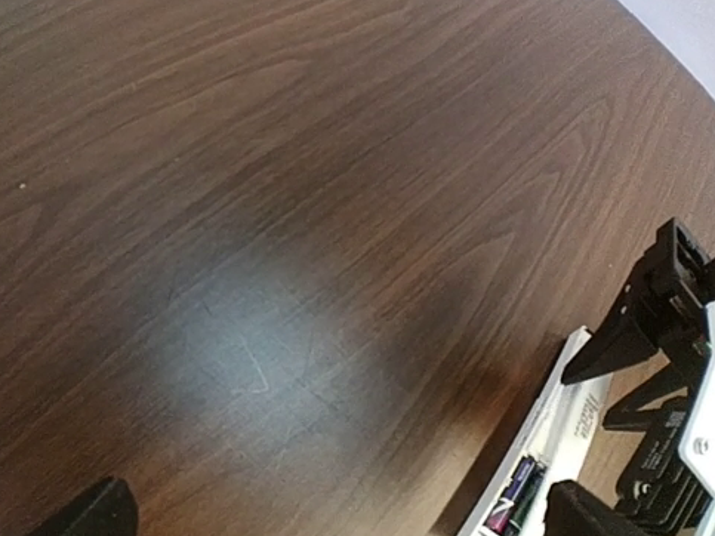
what is distance between the surface at 464,114 and the surface at 594,314
[centimeters]
Answer:
Close to 17.4 cm.
Let me know whether the surface at 289,521 is farther from the camera than 10 cm.
Answer:
Yes
Estimate the camera's range to the surface at 594,314. [centimeters]
Answer:
The camera is 32.4 cm from the surface at 594,314.
